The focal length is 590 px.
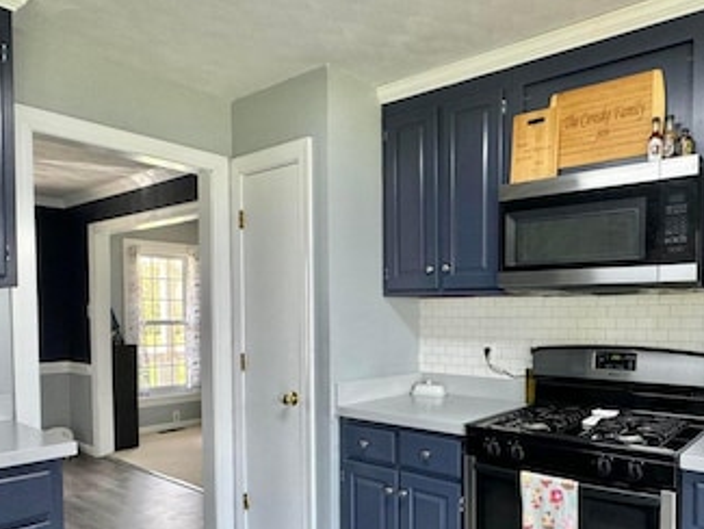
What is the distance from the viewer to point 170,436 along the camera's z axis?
6590 millimetres

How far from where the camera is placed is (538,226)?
2.28 m

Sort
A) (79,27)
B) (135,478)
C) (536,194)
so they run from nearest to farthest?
(536,194) < (79,27) < (135,478)

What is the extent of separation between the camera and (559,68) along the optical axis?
2.37 meters

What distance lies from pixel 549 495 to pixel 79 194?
532 cm

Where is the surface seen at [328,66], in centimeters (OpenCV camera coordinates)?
(-7, -87, 285)

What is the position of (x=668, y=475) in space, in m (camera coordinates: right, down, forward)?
(0.98, 0.65, 1.61)

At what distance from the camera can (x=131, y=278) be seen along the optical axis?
6732 millimetres

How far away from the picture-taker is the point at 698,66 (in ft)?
6.52

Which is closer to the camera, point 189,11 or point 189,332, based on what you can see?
point 189,11

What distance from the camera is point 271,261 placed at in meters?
3.04

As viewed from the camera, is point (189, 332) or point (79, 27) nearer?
point (79, 27)

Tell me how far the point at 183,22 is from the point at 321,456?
190cm

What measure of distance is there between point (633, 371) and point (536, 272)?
1.98 ft

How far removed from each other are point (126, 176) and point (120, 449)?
103 inches

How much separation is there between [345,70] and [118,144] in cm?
107

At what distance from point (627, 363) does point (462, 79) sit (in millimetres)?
1453

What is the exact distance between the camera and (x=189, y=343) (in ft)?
23.8

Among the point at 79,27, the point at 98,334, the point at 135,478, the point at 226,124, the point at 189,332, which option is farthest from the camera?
the point at 189,332

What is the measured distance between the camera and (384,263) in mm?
2996

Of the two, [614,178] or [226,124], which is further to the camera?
[226,124]

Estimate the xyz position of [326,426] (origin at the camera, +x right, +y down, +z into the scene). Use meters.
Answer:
(-0.11, 0.77, 2.73)

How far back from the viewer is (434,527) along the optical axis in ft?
7.47
